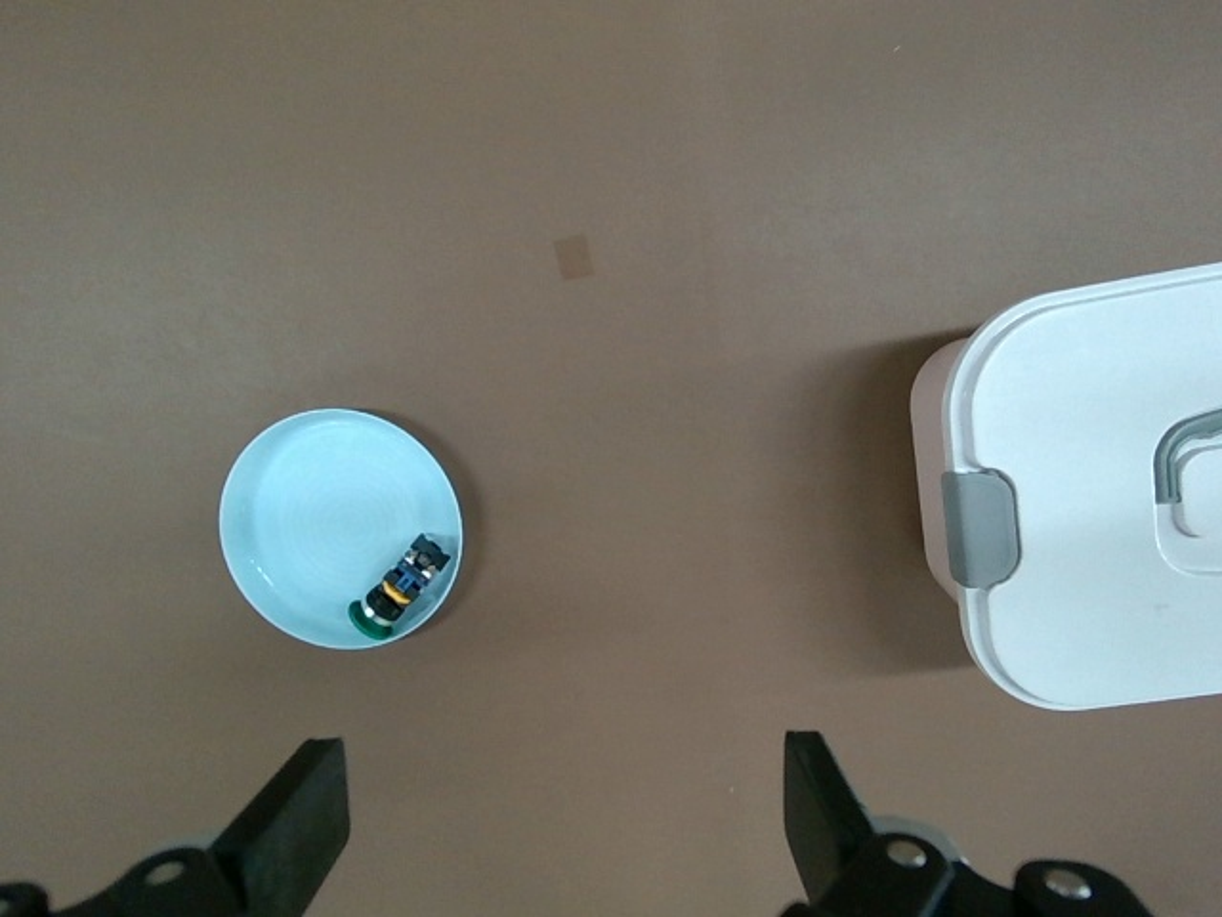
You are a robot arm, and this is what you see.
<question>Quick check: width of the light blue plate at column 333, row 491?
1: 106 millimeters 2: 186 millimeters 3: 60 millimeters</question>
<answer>2</answer>
